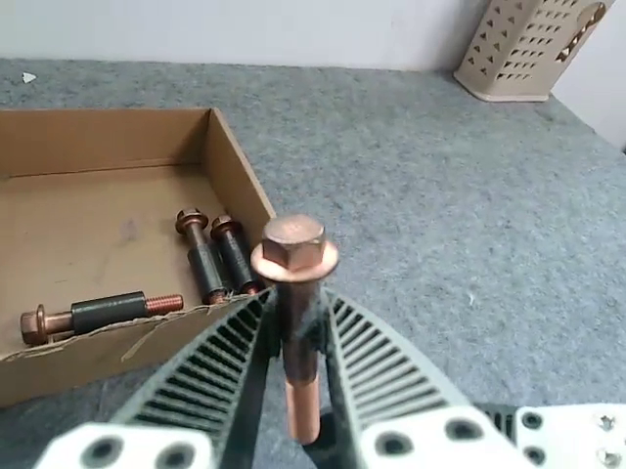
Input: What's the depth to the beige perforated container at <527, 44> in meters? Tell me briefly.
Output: Approximately 0.525 m.
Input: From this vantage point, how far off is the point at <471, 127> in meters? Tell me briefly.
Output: Estimated at 0.520 m.
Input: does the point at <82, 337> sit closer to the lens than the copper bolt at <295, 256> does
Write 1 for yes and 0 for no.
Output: 0
